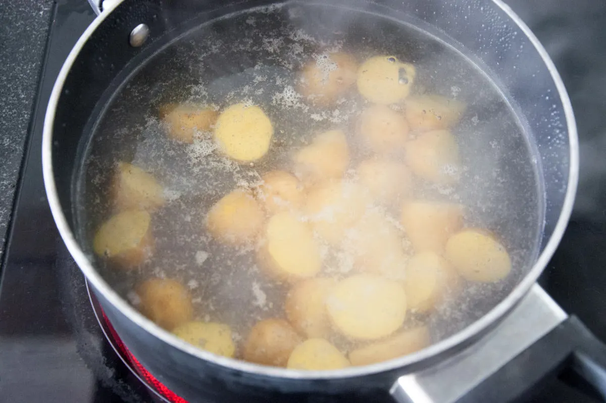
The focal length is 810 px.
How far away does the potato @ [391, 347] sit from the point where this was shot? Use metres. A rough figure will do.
0.40 m.
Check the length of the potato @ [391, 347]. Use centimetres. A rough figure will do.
4 cm.
